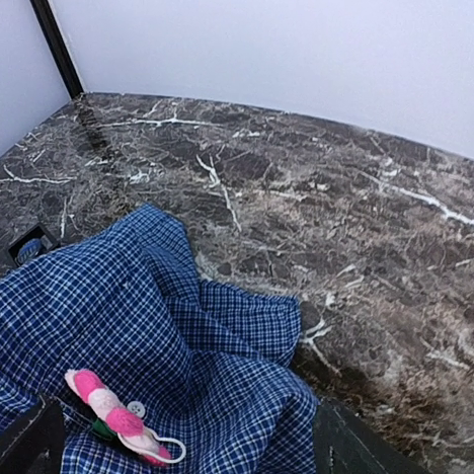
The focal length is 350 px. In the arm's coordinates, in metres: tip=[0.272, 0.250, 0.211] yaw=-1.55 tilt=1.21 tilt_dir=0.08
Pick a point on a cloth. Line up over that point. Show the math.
Cloth: at (115, 304)
Going straight down, the gripper lands at: (221, 460)
Gap right in the image: about -0.061 m
Gap up in the image: about 0.094 m
Image right, in the arm's axes = (cos(yaw), sin(yaw)) = (cos(-1.55), sin(-1.55)) = (0.021, -1.000)
Image up, in the arm's axes = (-sin(yaw), cos(yaw)) = (1.000, 0.021)
Move = gap right * image right + gap up * image up = -0.061 * (0.021, -1.000) + 0.094 * (1.000, 0.021) = (0.093, 0.063) m
Goal = tip + move = (0.272, 0.250) + (0.093, 0.063) = (0.365, 0.313) m
Distance to move = sqrt(0.093^2 + 0.063^2) = 0.112 m
Already lined up (within 0.02 m)? 0.112 >= 0.02, so no
